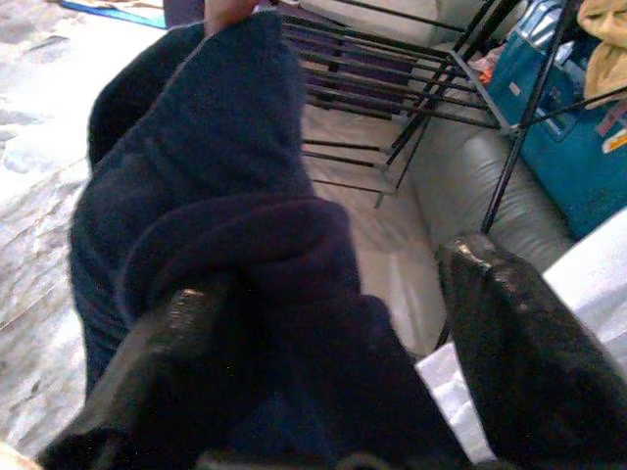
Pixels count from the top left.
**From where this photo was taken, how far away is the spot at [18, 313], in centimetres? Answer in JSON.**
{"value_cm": 82}

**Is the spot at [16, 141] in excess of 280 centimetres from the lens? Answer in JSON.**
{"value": false}

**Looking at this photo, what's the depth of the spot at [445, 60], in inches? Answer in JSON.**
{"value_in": 38}

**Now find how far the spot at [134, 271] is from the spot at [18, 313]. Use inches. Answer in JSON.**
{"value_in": 37}

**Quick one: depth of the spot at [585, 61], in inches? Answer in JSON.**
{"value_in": 27}

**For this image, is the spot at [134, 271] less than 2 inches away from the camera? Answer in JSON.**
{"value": false}

